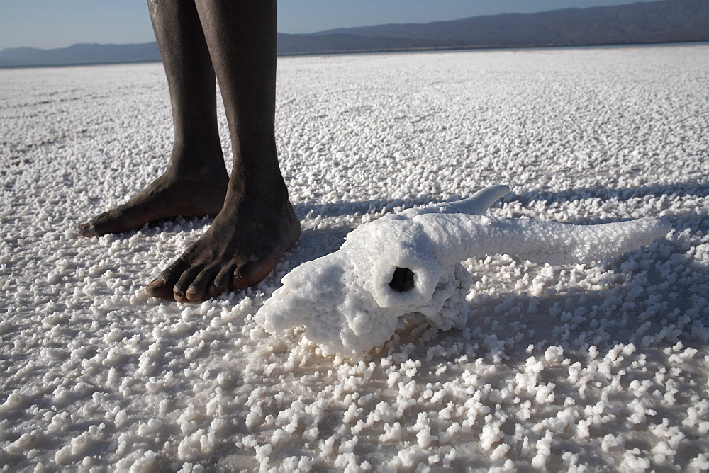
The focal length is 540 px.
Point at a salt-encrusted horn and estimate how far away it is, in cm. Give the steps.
Position in the image: (537, 238)
Edge pixels: (413, 219), (664, 234)
Size in the image = sqrt((664 - 413)^2 + (234 - 219)^2) = 251 px
Actual size: about 32.6 cm
Depth = focal length * actual size / size in the image = 540 * 32.6 / 251 = 70.1 cm
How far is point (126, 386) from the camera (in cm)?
68.7
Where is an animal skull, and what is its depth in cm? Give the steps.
Position in the image: (427, 268)
Edge pixels: (257, 316), (668, 225)
Size in the image = sqrt((668 - 257)^2 + (316 - 225)^2) = 421 px
Actual size: about 54.7 cm
Depth = focal length * actual size / size in the image = 540 * 54.7 / 421 = 70.2 cm
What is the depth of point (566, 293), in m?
0.856
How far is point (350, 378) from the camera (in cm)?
67.5
